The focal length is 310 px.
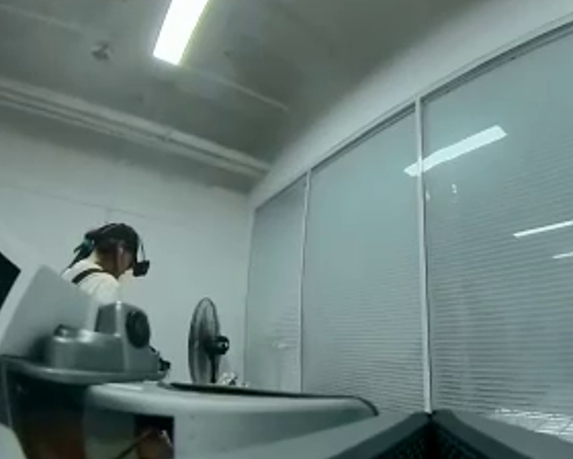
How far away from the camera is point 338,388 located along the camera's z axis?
1.593 meters

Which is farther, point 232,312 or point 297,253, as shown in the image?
point 232,312

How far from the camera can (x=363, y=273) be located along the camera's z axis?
1581 mm

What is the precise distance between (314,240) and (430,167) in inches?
40.01

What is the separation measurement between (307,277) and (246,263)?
126.7cm

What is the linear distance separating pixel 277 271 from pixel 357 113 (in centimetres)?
133.8

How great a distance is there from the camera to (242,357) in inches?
116.29

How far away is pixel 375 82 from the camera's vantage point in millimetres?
1931

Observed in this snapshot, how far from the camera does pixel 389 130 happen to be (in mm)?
1664

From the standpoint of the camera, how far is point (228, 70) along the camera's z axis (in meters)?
3.092

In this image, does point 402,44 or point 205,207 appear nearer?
point 402,44

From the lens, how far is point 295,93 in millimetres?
3169

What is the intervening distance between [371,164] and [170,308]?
2166 mm

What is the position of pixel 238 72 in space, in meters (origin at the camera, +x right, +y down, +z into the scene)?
(-0.543, -1.498, 3.098)

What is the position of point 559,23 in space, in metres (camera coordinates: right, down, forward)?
(0.975, -0.909, 0.805)

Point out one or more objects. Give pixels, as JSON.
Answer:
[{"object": "person", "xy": [111, 255]}]

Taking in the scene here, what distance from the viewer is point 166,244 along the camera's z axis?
3.052m

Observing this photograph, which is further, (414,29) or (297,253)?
(297,253)
